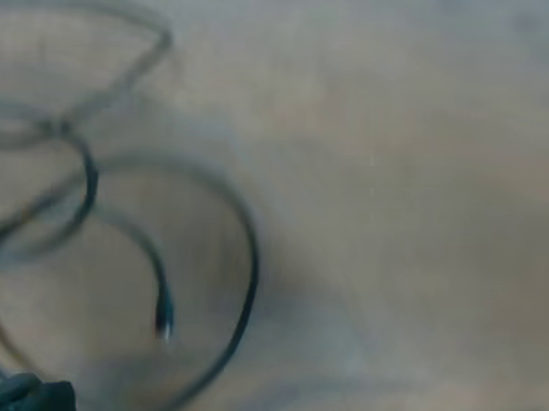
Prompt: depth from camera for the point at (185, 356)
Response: 365 mm

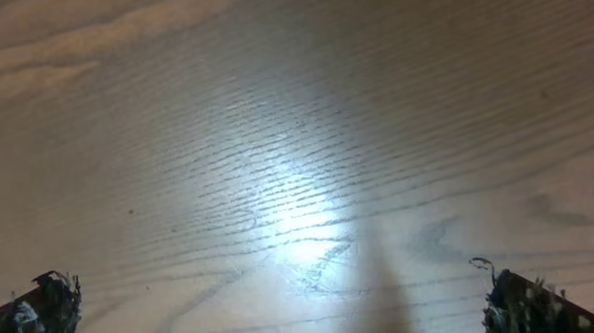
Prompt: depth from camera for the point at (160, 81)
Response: 259 mm

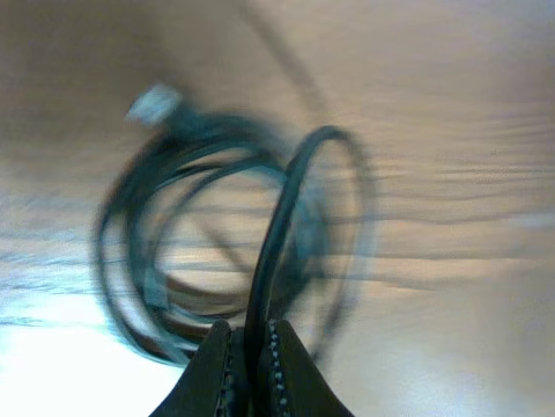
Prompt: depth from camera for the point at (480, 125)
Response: 260 mm

